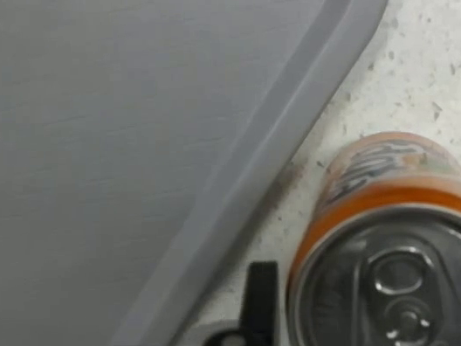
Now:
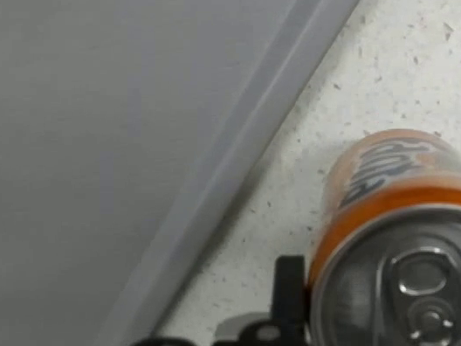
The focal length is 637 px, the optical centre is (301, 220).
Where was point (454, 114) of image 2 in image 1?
hidden
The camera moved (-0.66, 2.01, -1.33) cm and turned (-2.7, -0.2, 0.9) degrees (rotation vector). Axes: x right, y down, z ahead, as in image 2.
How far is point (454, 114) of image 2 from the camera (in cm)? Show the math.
In image 1: hidden, so can't triangulate
Estimated depth ≈ 24.8 cm
